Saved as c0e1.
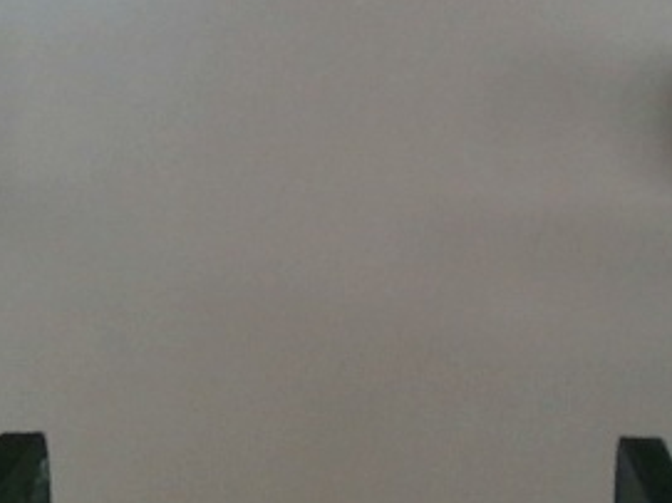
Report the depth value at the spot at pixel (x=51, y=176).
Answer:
about 52.4 centimeters
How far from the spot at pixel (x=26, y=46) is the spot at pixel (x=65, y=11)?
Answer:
about 2.8 centimeters
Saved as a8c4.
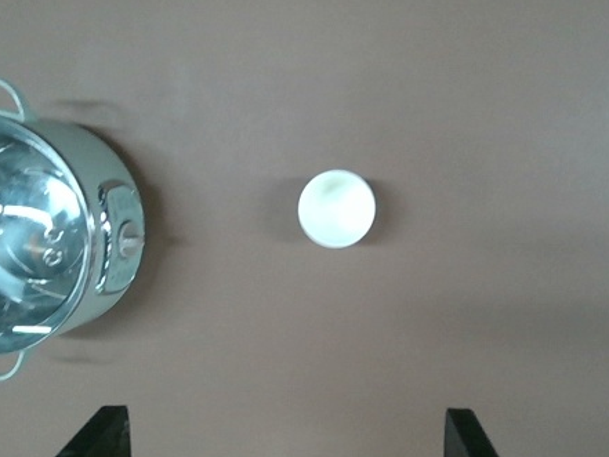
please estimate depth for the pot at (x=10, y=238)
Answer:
about 58.6 centimeters
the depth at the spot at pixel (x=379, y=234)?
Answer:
about 62.2 centimeters
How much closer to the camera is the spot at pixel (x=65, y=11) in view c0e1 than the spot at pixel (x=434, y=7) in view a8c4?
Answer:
9.0 centimeters
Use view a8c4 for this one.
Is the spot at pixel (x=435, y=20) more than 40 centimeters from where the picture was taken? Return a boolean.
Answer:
true
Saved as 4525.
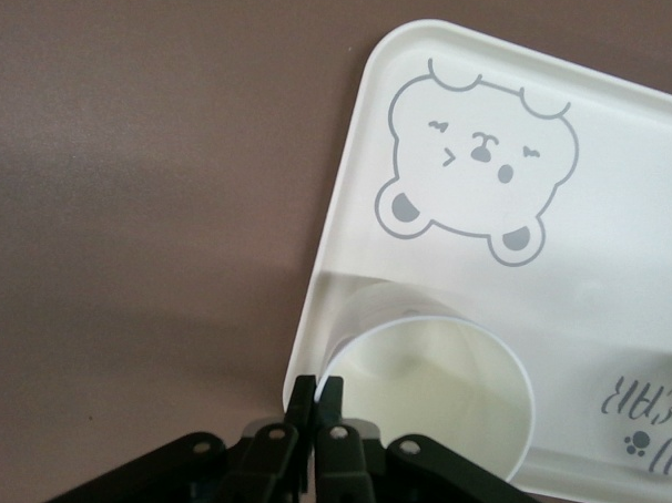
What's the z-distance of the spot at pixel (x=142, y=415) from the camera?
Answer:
about 22.4 centimeters
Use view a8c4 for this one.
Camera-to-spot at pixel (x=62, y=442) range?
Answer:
about 69.8 centimeters
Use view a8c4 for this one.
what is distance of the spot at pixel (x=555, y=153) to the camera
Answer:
about 58.9 centimeters
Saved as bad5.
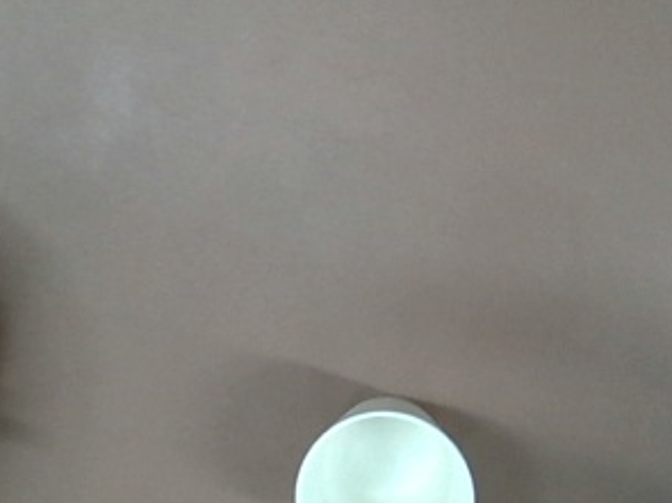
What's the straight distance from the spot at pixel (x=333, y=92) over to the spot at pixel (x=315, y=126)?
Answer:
about 2.0 centimeters
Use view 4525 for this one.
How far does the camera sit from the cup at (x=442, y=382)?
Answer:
about 21.0 centimeters
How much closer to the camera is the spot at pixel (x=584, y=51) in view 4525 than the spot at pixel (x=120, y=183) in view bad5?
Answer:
24.8 centimeters
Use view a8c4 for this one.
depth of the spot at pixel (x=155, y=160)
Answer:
about 64.6 centimeters
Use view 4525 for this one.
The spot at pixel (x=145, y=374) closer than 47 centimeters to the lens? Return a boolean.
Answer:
true
